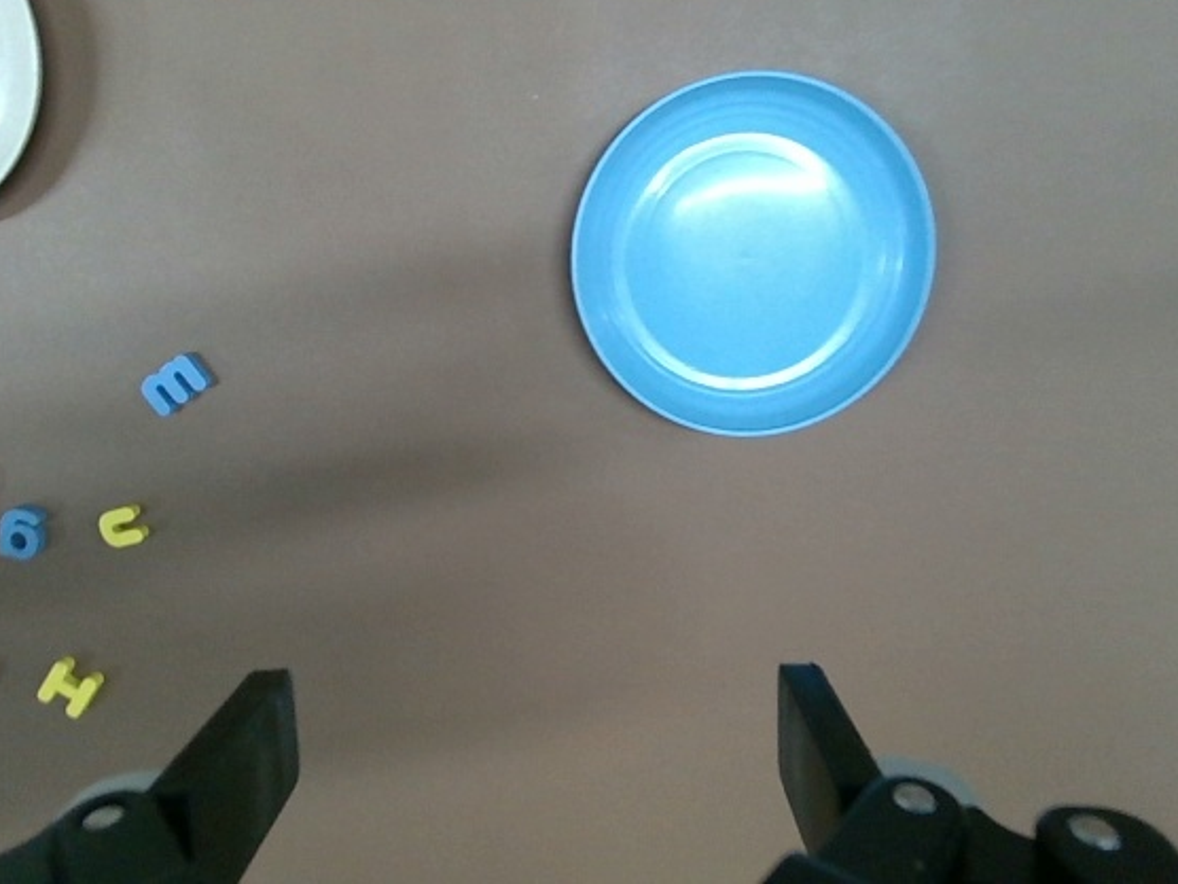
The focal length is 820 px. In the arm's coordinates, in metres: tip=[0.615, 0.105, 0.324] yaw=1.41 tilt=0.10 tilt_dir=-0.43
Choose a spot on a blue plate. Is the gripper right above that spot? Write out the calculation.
Blue plate: at (751, 253)
Spot straight below the gripper: (584, 362)
Gap right in the image ≈ 0.096 m
Gap up in the image ≈ 0.062 m
Image right, in the arm's axes = (cos(yaw), sin(yaw)) = (cos(1.41), sin(1.41)) = (0.160, 0.987)
Image up, in the arm's axes = (-sin(yaw), cos(yaw)) = (-0.987, 0.160)
Move = gap right × image right + gap up × image up = 0.096 × (0.160, 0.987) + 0.062 × (-0.987, 0.160) = (-0.046, 0.105) m
New position = tip + move = (0.615, 0.105) + (-0.046, 0.105) = (0.569, 0.210) m
Distance to move = √((-0.046)² + 0.105²) = 0.115 m
Lined up (within 0.02 m)? 0.115 ≥ 0.02, so no
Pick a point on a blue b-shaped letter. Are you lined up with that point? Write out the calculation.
Blue b-shaped letter: at (181, 380)
Spot straight below the gripper: (584, 362)
Gap right in the image ≈ -0.237 m
Gap up in the image ≈ -0.006 m
Image right, in the arm's axes = (cos(yaw), sin(yaw)) = (cos(1.41), sin(1.41)) = (0.160, 0.987)
Image up, in the arm's axes = (-sin(yaw), cos(yaw)) = (-0.987, 0.160)
Move = gap right × image right + gap up × image up = -0.237 × (0.160, 0.987) + (-0.006) × (-0.987, 0.160) = (-0.032, -0.235) m
New position = tip + move = (0.615, 0.105) + (-0.032, -0.235) = (0.583, -0.130) m
Distance to move = √((-0.032)² + (-0.235)²) = 0.237 m
Lined up (within 0.02 m)? 0.237 ≥ 0.02, so no
